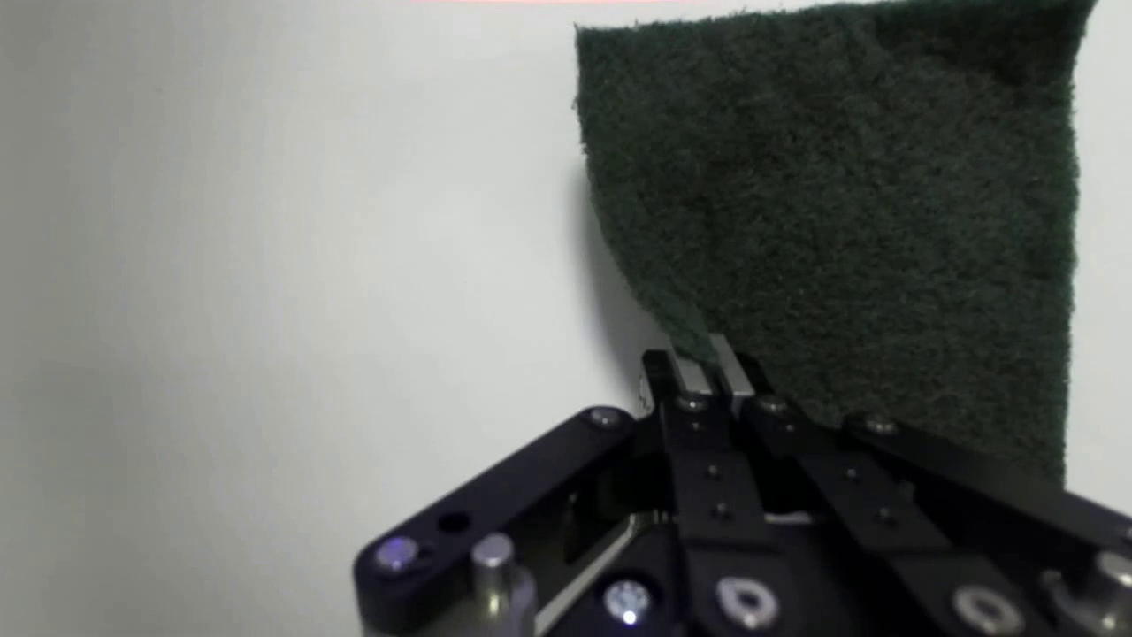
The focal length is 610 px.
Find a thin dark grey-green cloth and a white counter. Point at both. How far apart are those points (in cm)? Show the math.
Thin dark grey-green cloth: at (848, 194), depth ≈ 16.1 cm
White counter: at (309, 264), depth ≈ 18.9 cm
Difference across the image ≈ 15.5 cm
Depth difference = 18.9 - 16.1 = 2.8 cm
Total distance = √(difference across the image² + depth difference²) = √(15.5² + 2.8²) = 15.8 cm
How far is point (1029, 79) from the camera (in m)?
0.150
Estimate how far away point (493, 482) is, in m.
0.102
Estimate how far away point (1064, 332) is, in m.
0.156
